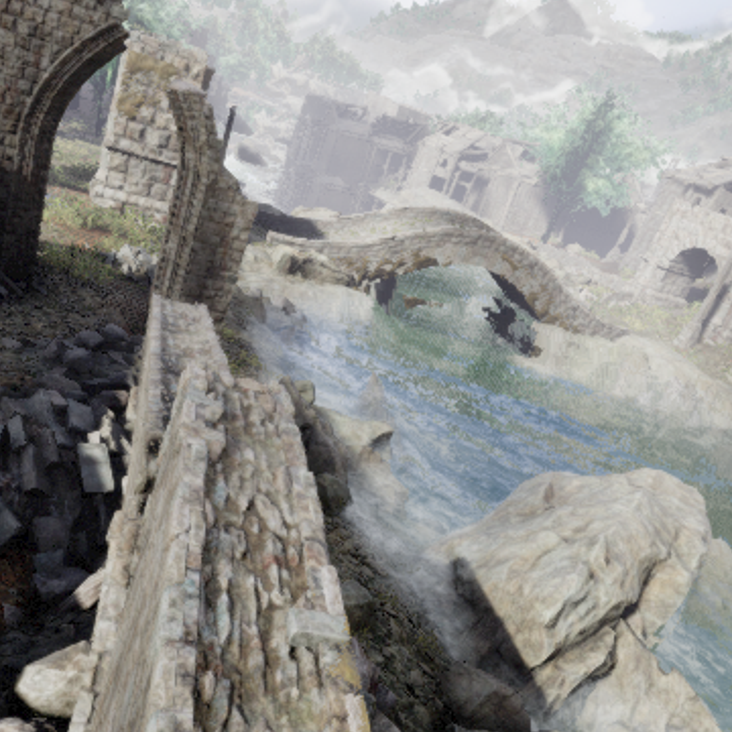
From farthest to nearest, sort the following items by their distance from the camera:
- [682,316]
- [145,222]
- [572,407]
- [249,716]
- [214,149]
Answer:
1. [682,316]
2. [572,407]
3. [145,222]
4. [214,149]
5. [249,716]

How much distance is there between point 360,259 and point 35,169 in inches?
692

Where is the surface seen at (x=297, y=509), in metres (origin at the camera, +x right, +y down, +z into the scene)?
(-0.40, 0.83, 3.79)

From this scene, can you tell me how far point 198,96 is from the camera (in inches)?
490

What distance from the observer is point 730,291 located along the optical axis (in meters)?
35.2

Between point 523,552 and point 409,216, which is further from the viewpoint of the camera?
point 409,216

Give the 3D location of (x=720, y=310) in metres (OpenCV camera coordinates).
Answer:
(18.67, -3.03, 35.56)

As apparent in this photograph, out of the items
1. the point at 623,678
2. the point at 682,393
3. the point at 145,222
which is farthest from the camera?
the point at 682,393

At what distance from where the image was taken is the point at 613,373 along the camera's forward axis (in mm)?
30300

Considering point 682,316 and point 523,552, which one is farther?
point 682,316

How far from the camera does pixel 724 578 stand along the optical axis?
51.7 ft

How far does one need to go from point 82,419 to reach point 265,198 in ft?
151

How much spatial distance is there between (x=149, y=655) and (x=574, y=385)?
28451 mm

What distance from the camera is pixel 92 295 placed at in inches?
584

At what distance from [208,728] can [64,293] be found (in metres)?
13.6

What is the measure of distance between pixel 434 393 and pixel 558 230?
45958mm

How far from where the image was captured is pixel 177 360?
794 centimetres

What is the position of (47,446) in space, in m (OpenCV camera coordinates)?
(-3.98, 0.99, 7.94)

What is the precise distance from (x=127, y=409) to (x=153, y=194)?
1573cm

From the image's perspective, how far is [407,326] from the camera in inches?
1185

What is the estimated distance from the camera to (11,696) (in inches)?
192

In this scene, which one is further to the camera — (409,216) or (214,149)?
(409,216)

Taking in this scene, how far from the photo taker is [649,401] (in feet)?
95.7
